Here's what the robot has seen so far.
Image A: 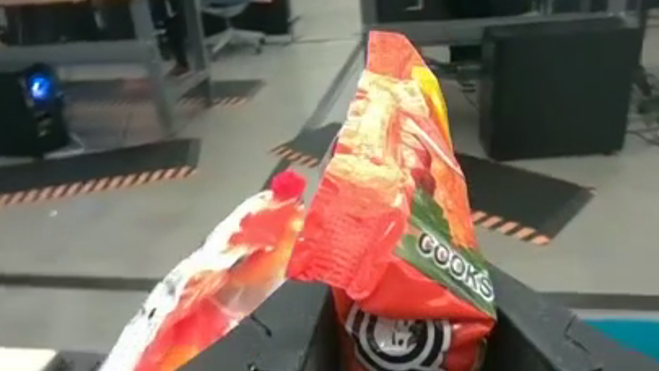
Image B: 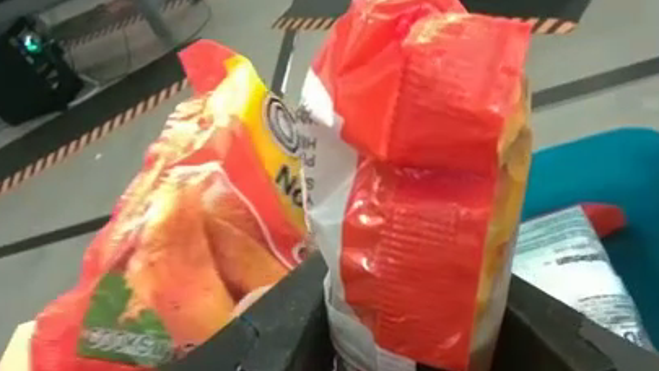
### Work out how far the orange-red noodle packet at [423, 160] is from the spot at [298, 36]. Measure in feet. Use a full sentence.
A string stretched from the orange-red noodle packet at [423, 160] to the spot at [298, 36] would measure 7.9 feet.

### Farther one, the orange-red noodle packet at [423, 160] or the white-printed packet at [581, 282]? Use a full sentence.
Between the white-printed packet at [581, 282] and the orange-red noodle packet at [423, 160], the one that lies farther from the camera is the white-printed packet.

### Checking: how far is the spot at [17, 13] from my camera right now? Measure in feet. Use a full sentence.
Looking through the camera, the spot at [17, 13] is about 9.0 feet away.

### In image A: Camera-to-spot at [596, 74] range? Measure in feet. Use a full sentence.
Looking through the camera, the spot at [596, 74] is about 6.9 feet away.

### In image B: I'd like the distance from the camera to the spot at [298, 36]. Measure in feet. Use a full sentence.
The distance between the lens and the spot at [298, 36] is 7.8 feet.

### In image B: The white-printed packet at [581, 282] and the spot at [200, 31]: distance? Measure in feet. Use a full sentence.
A straight line from the white-printed packet at [581, 282] to the spot at [200, 31] would be 9.5 feet long.

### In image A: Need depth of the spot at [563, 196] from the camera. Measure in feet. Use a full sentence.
The camera is separated from the spot at [563, 196] by 6.5 feet.

